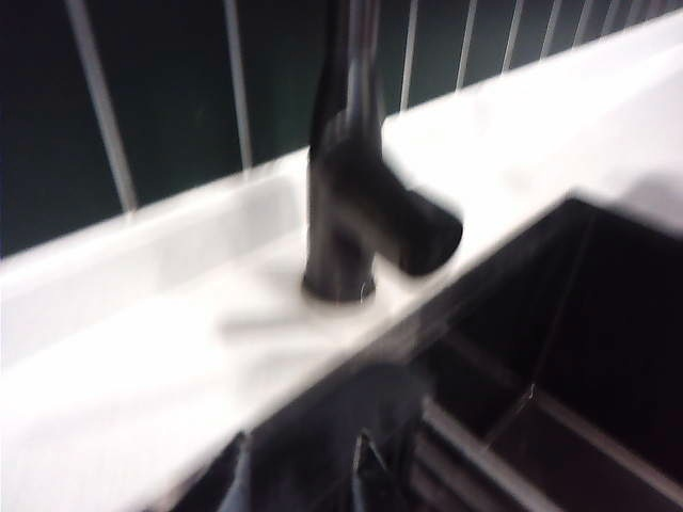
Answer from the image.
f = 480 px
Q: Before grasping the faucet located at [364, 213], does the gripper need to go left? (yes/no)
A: no
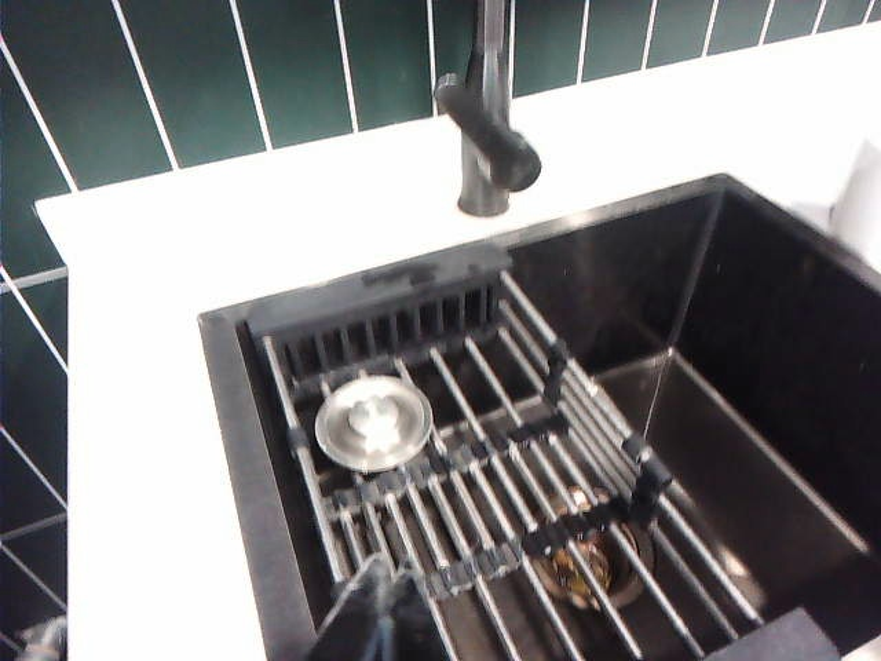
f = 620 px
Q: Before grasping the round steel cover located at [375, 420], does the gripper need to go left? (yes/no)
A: yes
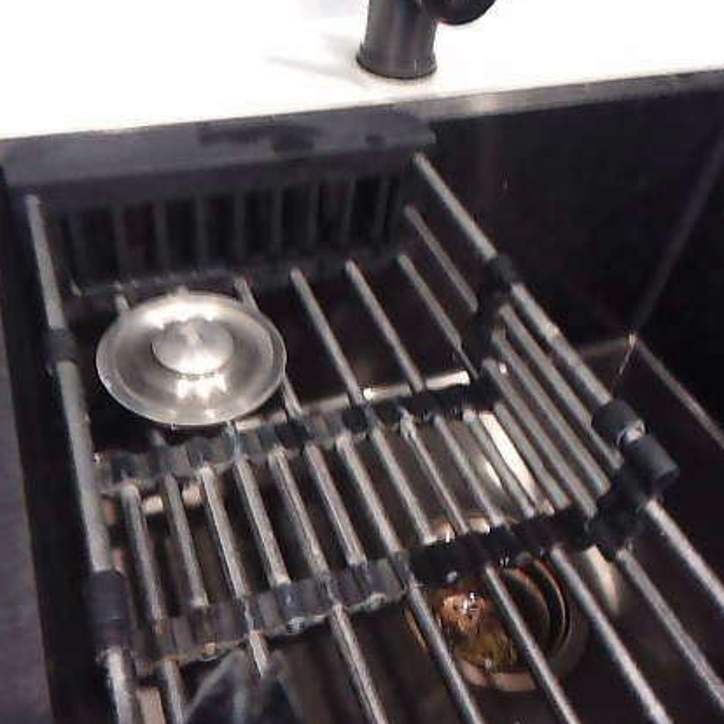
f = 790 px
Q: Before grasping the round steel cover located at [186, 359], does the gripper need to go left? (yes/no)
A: yes
